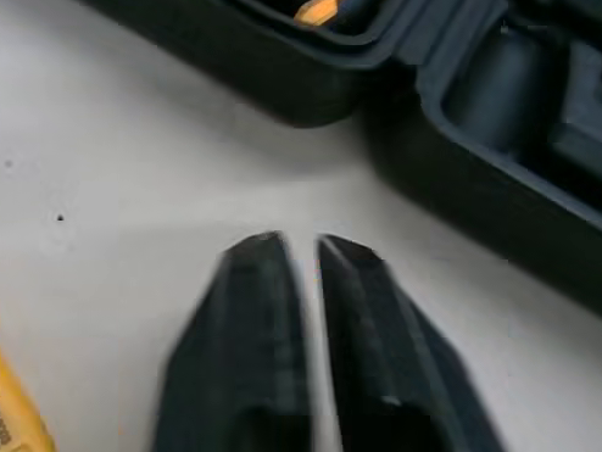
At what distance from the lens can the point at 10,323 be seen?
9.3cm

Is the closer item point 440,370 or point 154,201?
point 440,370

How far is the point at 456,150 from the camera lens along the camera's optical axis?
0.356ft

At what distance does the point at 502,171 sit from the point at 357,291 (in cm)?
5.6

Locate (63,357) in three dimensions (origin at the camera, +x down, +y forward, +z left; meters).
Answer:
(0.027, 0.093, 0.048)

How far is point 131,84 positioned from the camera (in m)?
0.12

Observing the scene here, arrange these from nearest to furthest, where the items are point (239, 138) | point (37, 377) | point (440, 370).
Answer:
point (440, 370)
point (37, 377)
point (239, 138)

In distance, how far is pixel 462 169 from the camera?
0.11 metres

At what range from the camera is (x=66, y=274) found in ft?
0.33

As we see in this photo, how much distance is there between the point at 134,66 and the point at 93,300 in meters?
0.07

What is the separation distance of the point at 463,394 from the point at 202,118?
0.307 ft

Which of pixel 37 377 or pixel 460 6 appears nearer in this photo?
pixel 37 377

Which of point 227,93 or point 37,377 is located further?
point 227,93

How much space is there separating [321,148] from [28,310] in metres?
0.08

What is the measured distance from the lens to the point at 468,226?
5.01 inches

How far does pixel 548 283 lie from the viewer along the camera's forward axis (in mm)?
129

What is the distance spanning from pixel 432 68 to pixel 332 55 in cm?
2.5

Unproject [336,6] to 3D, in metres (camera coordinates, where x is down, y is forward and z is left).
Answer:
(-0.053, 0.117, -0.009)

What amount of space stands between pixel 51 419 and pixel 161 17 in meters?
0.10

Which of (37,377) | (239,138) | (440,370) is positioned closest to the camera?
(440,370)

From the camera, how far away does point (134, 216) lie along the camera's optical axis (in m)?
0.11

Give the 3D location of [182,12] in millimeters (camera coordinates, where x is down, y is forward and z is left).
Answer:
(-51, 114, 29)

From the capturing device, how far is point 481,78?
0.458ft
